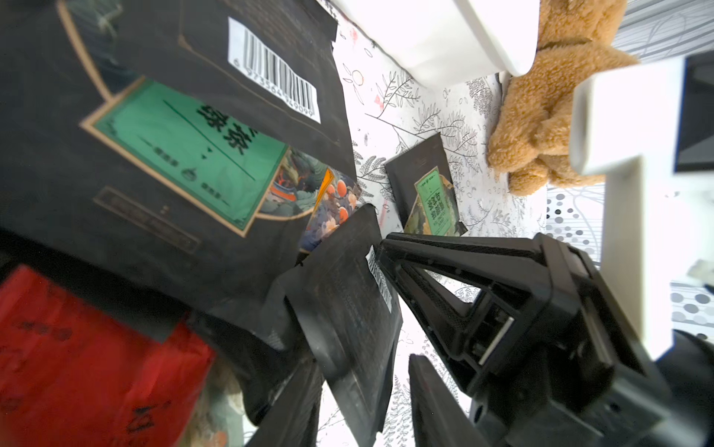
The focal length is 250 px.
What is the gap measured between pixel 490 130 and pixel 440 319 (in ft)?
0.803

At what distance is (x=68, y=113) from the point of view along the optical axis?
2.02 inches

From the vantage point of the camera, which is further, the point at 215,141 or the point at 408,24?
the point at 408,24

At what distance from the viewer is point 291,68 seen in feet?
0.315

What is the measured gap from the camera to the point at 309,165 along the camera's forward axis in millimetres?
99

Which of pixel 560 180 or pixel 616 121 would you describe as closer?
pixel 616 121

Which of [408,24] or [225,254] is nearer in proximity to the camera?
[225,254]

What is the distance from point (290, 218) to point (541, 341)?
0.363 feet

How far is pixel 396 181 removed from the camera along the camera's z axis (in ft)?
0.558

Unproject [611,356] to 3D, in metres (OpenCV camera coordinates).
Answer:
(0.081, 0.040, 0.081)

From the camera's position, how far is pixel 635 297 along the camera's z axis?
8.5 centimetres

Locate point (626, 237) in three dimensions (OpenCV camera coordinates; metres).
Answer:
(0.095, 0.004, 0.090)

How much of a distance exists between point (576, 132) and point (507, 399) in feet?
0.350

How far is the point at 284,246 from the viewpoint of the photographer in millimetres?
88

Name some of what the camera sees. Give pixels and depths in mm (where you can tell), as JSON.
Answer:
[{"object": "green-label tea bag", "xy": [428, 194], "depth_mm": 195}, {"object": "tan plush toy", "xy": [542, 116], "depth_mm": 259}, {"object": "black tea bag", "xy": [348, 310]}]

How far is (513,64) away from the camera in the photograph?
0.451 feet

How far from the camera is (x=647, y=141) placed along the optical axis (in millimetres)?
77

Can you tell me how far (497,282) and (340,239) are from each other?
0.073 meters
